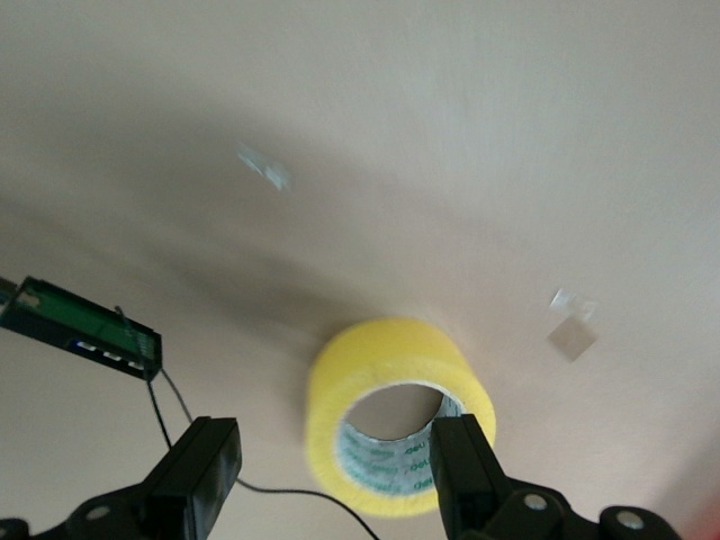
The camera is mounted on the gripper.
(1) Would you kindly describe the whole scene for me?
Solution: A roll of yellow tape stands on a pale, plain surface, with black gripper fingers reaching in from the bottom of the view. On the left there is a dark device with a green panel and a thin black cable nearby. A few small pieces of tape are stuck to the surface, and a soft shadow stretches across it.
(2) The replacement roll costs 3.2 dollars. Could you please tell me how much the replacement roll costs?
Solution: The replacement roll costs 3.2 dollars.
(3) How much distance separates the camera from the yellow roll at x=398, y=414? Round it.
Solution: around 30 cm
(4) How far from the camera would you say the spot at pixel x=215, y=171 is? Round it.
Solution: around 24 cm
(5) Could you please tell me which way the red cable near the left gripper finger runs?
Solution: The cable near the left gripper finger is actually black rather than red, and it runs down behind the finger and out toward the bottom of the photo.
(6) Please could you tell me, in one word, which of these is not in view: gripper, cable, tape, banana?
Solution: Banana
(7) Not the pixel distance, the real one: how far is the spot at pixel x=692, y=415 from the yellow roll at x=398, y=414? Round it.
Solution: around 23 cm
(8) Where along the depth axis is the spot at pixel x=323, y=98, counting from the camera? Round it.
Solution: around 23 cm
